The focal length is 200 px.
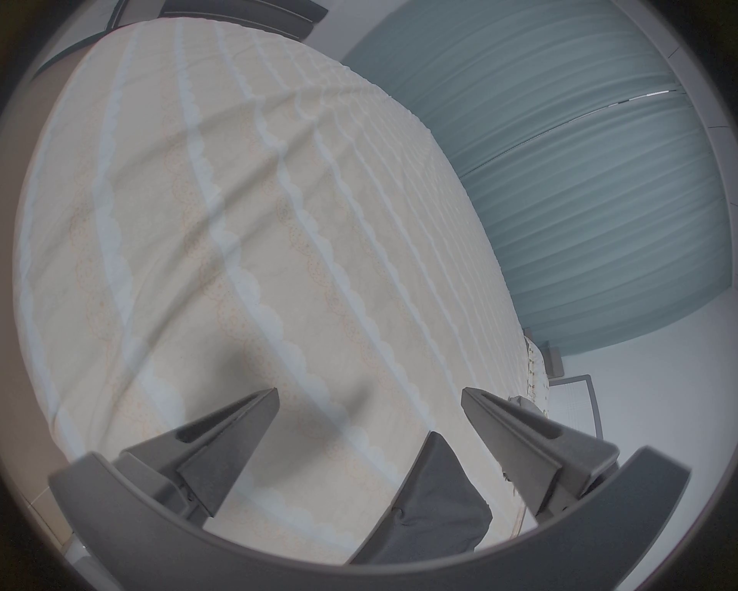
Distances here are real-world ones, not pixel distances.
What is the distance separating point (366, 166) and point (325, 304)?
0.23 meters

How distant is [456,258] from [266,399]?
45.0cm

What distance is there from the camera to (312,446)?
0.12 meters

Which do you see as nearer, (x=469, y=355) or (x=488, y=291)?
(x=469, y=355)

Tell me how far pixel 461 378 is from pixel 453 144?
5.142ft

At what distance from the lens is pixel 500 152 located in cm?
101.2

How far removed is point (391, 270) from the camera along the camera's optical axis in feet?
0.78

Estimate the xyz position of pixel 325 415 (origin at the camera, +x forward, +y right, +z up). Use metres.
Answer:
(0.131, -0.032, -0.088)

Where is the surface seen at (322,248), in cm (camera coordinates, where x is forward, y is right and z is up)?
(17.3, -4.1, 4.2)

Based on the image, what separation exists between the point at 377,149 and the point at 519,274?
1488 mm

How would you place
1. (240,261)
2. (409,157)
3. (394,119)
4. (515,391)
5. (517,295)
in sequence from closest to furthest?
(240,261), (409,157), (394,119), (515,391), (517,295)

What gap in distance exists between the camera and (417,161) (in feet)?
1.55

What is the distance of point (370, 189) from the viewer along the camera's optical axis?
257 millimetres

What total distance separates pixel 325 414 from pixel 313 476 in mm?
47

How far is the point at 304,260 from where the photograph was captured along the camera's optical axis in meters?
0.16

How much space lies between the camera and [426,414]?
210mm

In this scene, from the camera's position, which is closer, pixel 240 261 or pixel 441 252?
pixel 240 261

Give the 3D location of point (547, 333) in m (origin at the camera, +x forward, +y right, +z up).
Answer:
(1.310, 1.512, -0.315)

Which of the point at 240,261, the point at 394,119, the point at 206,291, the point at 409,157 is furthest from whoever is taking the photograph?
the point at 394,119

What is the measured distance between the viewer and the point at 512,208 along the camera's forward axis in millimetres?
1132

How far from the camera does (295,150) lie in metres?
0.17

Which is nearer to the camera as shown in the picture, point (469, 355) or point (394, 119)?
point (469, 355)

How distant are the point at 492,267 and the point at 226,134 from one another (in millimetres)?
984
